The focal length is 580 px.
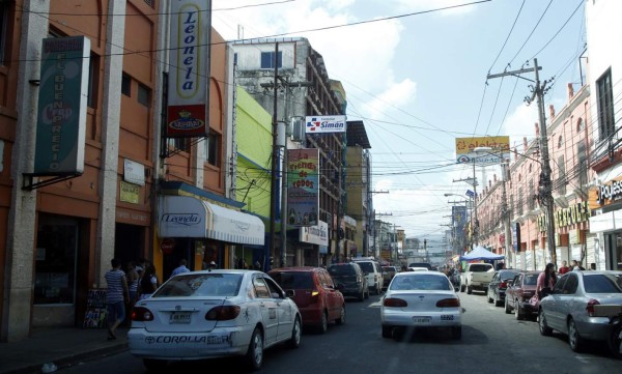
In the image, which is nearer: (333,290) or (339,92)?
(333,290)

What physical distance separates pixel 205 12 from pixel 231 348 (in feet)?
43.1

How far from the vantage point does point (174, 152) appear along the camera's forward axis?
19016 millimetres

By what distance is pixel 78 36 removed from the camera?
40.5ft

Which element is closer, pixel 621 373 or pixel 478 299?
pixel 621 373

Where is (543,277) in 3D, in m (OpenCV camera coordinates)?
(6.23, 2.41, 15.65)

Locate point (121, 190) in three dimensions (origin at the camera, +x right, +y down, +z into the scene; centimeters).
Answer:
(-528, 9, 1631)

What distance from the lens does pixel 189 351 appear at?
802cm

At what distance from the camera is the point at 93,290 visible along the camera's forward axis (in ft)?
46.9

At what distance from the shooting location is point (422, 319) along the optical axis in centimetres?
1191

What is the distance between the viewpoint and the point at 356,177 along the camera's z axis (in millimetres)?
77812

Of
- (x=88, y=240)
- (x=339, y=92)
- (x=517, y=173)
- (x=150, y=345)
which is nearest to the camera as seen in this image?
(x=150, y=345)

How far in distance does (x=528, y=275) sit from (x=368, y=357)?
9.95 m

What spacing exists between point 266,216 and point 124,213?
1617 centimetres

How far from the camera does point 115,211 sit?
52.1ft

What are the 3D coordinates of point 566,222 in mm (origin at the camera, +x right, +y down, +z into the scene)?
(13651, 1883, 31219)

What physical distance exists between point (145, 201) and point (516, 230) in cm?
3560

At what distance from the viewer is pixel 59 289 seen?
559 inches

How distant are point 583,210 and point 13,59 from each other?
2517 centimetres

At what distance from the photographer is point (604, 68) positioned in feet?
79.5

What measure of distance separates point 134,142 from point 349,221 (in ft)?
175

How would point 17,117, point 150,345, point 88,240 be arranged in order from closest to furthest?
point 150,345, point 17,117, point 88,240

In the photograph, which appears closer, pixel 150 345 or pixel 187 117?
pixel 150 345
